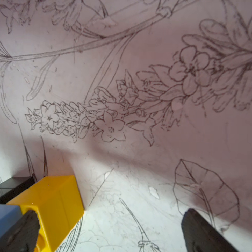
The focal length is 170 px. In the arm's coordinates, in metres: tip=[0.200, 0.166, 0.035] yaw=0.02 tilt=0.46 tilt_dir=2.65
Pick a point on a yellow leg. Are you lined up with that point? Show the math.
Yellow leg: at (54, 203)
Where the gripper would land: (128, 188)
Error right in the picture ≈ -0.044 m
Error up in the picture ≈ -0.007 m
Picture right, in the arm's axes = (cos(yaw), sin(yaw)) = (cos(0.02), sin(0.02)) = (1.000, 0.020)
Picture up, in the arm's axes = (-sin(yaw), cos(yaw)) = (-0.020, 1.000)
Move = error right · picture right + error up · picture up = -0.044 · (1.000, 0.020) + (-0.007) · (-0.020, 1.000) = (-0.044, -0.008) m
Goal = tip + move = (0.200, 0.166) + (-0.044, -0.008) = (0.156, 0.158) m
Distance to move = √((-0.044)² + (-0.008)²) = 0.045 m
Lined up (within 0.02 m)? 0.045 ≥ 0.02, so no
